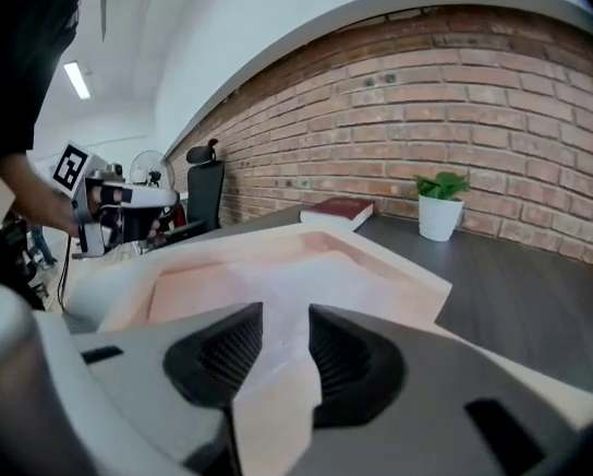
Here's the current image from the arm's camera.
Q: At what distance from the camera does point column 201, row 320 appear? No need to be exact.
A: Approximately 8 centimeters.
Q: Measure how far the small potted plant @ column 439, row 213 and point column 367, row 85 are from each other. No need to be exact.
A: Approximately 45 centimeters.
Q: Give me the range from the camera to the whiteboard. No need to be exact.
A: No whiteboard visible.
